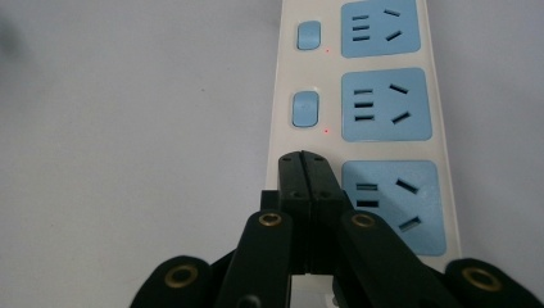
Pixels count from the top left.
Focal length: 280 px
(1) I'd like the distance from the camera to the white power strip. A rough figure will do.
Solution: 5 inches
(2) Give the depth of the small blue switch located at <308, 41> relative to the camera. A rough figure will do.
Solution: 5 inches
